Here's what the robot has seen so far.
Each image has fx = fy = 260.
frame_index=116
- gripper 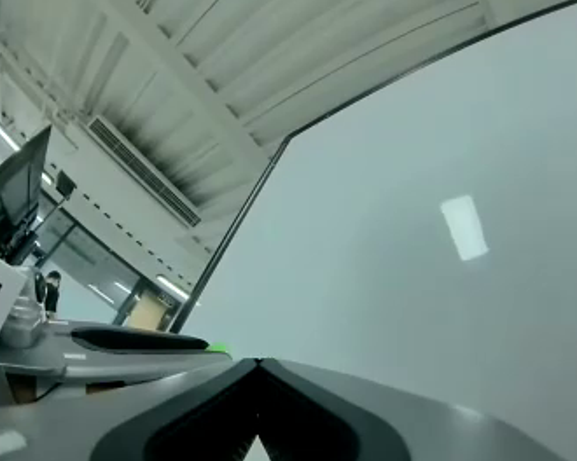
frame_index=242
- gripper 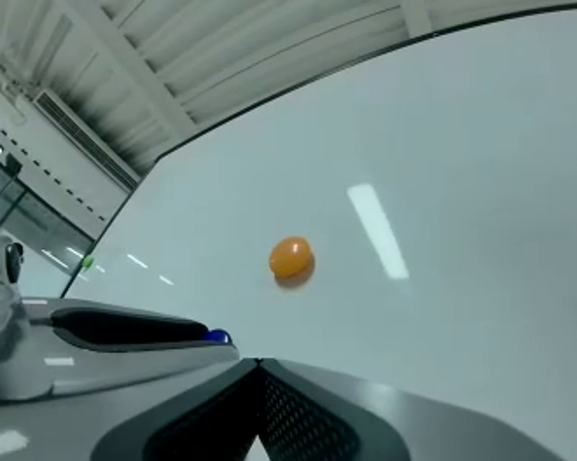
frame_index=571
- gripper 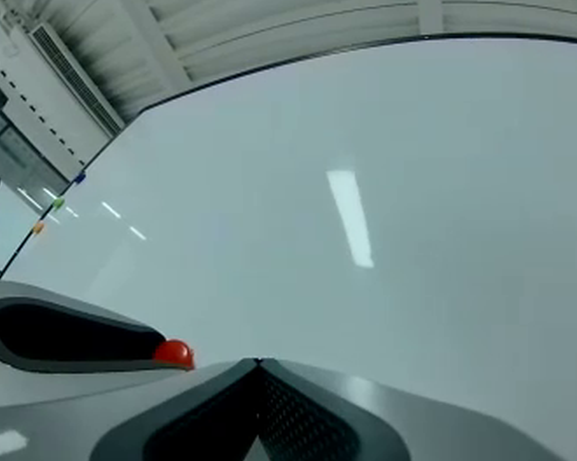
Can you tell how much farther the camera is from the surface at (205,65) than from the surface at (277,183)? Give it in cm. 143.5
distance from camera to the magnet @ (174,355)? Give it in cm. 12.2
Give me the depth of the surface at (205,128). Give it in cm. 32.3
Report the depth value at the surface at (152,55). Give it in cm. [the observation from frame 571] 145.4
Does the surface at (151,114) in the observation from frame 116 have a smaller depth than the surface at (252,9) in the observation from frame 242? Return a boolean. false
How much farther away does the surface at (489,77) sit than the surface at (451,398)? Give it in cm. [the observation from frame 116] 11.6
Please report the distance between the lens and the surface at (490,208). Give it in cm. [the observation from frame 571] 12.9
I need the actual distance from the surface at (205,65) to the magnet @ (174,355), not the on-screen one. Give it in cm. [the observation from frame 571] 201.8
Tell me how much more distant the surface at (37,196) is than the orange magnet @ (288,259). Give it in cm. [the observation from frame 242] 298.4
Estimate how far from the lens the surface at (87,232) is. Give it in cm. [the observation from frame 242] 375.6
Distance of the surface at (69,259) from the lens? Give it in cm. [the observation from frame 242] 357.8
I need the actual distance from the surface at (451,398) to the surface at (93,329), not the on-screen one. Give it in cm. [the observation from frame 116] 18.9
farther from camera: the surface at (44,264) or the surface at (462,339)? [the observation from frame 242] surface at (44,264)
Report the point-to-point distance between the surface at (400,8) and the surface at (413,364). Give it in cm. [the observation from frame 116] 152.6
